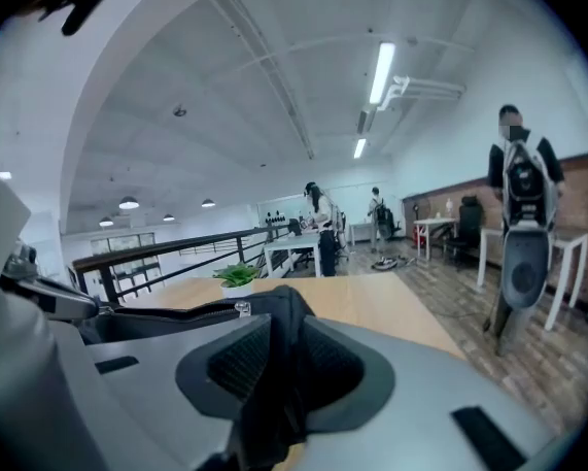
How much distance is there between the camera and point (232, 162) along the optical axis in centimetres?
487.0

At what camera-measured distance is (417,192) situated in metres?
3.52

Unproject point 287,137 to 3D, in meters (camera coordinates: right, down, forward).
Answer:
(-0.155, -2.836, 4.094)

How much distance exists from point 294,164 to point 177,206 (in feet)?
16.43

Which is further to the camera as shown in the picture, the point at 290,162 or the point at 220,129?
the point at 290,162

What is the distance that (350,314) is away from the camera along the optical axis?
373 mm

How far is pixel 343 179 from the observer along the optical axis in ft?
17.61

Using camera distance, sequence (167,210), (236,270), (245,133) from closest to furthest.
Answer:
(236,270), (245,133), (167,210)

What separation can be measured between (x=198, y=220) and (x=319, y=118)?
17.588 ft

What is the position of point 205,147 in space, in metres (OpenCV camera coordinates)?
(-2.471, -2.509, 3.698)

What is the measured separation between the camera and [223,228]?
18.014 feet

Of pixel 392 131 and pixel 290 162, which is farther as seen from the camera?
pixel 290 162

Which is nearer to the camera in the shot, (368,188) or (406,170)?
(406,170)

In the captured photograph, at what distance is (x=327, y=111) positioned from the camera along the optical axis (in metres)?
3.05

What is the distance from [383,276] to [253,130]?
14.267 feet

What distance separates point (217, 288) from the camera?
0.68 metres

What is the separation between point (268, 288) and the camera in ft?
2.04

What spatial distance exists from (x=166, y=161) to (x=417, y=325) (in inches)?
230.60

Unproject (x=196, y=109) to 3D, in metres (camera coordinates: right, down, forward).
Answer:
(-1.922, -2.559, 2.300)

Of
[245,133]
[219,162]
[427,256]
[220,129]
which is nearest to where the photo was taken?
[427,256]

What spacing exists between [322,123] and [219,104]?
248.3 cm

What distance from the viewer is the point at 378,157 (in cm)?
494.9

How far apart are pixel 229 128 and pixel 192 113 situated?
0.99 m
